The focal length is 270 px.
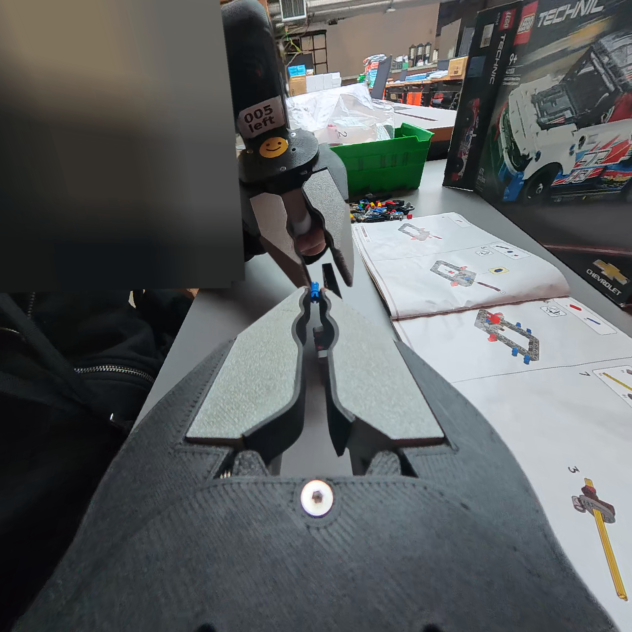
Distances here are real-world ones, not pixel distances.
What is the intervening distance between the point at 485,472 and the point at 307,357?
0.685ft

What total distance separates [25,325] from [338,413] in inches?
9.72

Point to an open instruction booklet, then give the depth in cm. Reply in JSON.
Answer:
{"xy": [479, 273], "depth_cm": 31.9}

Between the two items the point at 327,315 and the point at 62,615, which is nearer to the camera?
the point at 62,615

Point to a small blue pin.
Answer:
[314,294]

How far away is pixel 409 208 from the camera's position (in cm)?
50.8

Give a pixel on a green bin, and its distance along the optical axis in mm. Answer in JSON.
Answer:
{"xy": [379, 160], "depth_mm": 551}

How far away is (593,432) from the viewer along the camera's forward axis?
0.589 feet

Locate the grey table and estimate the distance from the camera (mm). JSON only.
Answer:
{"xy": [219, 314], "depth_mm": 329}

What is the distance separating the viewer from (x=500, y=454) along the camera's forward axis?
0.061 meters

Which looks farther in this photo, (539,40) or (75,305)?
(539,40)

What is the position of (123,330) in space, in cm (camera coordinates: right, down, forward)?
(-21.1, 1.6, 29.0)

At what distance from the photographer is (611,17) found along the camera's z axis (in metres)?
0.267

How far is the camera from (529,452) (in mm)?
175

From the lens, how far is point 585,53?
0.974 feet

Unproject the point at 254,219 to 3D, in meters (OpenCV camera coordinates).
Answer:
(-0.048, -0.075, 0.205)

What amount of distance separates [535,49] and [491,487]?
573 millimetres

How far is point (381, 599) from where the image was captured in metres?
0.039

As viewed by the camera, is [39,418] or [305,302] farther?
[39,418]

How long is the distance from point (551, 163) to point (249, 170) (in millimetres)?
398

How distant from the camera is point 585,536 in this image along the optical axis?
0.142m
